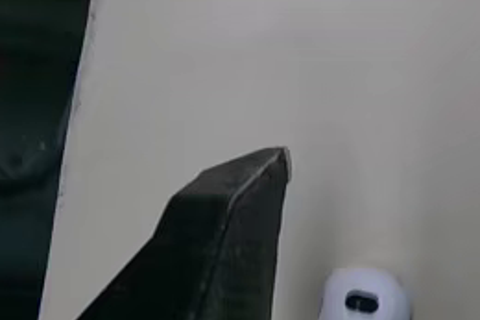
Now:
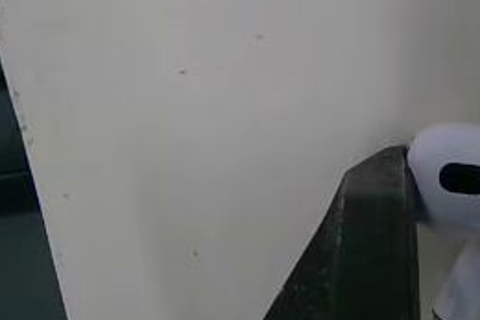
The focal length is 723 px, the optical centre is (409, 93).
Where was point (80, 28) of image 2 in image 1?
[132, 138]
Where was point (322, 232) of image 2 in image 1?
on the gripper
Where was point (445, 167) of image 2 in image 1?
[350, 291]
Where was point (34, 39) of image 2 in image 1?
[97, 137]
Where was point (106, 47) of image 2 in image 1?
[145, 155]
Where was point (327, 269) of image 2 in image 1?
on the gripper
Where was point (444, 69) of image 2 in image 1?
[372, 230]
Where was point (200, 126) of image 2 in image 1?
hidden
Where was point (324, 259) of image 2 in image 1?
on the gripper
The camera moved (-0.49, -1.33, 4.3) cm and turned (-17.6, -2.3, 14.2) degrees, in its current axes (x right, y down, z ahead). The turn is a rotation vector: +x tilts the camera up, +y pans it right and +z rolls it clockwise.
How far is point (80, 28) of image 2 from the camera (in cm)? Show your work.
In image 1: (132, 138)
Lens distortion: small
Corrected for the turn = (132, 138) rotated by (17.6, 2.3, -14.2) degrees = (153, -20)
Shift in x = 153 − 80 = 73 px
Pixels from centre = 153 − 409 = -256 px
Depth = (focal length × move right − pixels from centre × move ahead) / shift = (723 × (-0.49) − (-256) × 4.3) / 73 = (-354.27 − (-1100.8)) / 73 = 746.53 / 73 = 10.2 cm
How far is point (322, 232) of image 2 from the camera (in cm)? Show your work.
In image 1: it moves with the camera, so can't triangulate
Depth ≈ 7.7 cm
